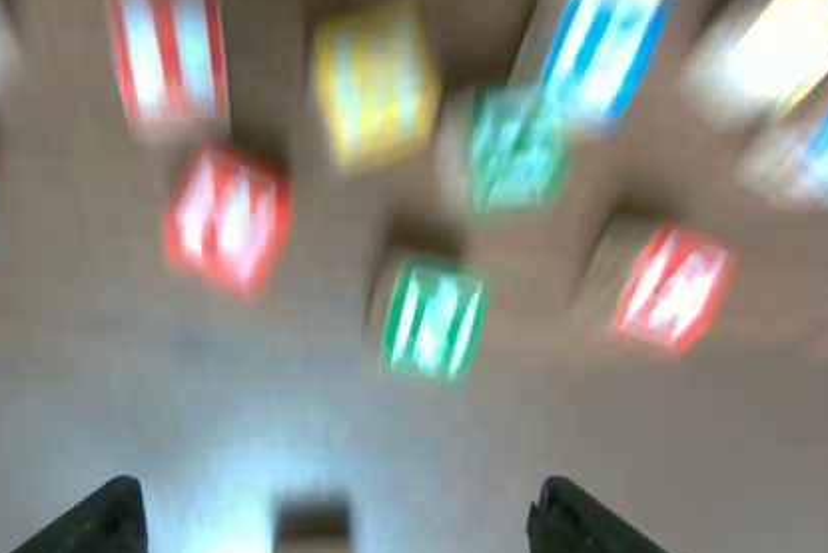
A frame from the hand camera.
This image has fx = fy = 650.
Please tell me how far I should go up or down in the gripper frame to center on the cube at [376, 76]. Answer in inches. 2 up
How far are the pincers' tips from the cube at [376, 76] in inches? 5
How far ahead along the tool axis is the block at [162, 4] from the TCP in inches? 4
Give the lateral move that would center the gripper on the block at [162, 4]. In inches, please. 2 to the left
